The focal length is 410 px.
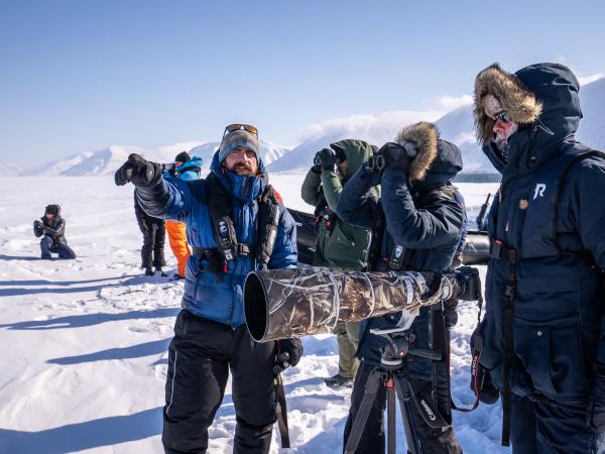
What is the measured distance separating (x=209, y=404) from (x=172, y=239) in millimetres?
4882

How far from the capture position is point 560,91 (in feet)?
5.83

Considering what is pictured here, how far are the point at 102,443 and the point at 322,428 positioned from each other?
1.64 metres

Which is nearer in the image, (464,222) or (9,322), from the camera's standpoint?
(464,222)

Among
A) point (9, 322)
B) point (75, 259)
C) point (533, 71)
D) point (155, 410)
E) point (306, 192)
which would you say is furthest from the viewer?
point (75, 259)

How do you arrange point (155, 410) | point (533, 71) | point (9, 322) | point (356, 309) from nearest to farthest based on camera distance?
point (356, 309) < point (533, 71) < point (155, 410) < point (9, 322)

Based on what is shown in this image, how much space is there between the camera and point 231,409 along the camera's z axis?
11.5ft

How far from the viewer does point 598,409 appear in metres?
1.49

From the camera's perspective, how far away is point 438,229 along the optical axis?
7.45ft

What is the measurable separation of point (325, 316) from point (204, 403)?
137cm

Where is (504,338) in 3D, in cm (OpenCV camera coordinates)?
(89, 49, 181)

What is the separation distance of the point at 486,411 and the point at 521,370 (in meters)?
1.98

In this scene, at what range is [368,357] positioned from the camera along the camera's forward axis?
2396 mm

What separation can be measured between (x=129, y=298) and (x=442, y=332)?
5.79 meters

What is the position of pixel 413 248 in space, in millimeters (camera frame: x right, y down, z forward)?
(646, 126, 2369)

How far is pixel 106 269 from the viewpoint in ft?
28.1

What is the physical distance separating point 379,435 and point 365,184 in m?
1.53

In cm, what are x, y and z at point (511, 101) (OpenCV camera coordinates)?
(92, -55, 180)

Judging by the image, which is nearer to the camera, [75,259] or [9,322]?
[9,322]

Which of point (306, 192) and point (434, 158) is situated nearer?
point (434, 158)

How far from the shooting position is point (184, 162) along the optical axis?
6.00m

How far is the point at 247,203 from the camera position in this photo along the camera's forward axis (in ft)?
8.47

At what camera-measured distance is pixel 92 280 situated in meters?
7.71
